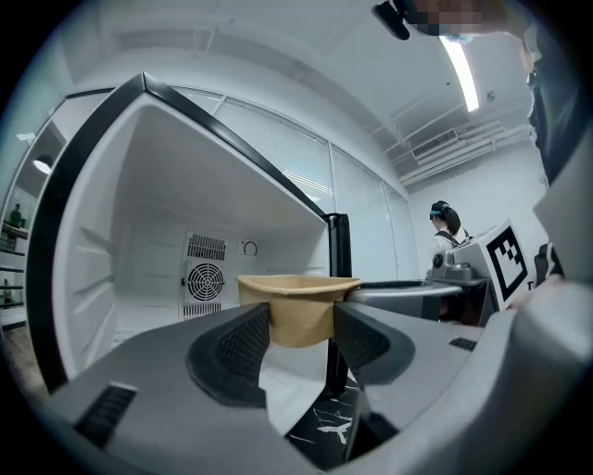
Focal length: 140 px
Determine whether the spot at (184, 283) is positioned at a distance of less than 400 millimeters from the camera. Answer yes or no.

Yes

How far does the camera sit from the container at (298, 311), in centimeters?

8.9 centimeters

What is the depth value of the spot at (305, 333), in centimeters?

8.9 centimeters

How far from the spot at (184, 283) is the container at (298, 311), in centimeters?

26.5 centimeters

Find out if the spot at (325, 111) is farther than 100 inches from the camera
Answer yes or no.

No

